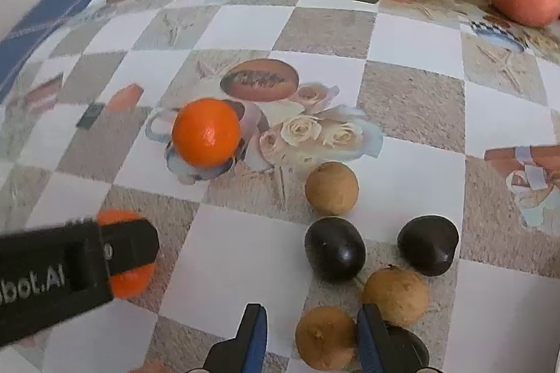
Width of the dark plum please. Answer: 2.4cm
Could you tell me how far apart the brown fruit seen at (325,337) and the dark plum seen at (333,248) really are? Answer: 3.5cm
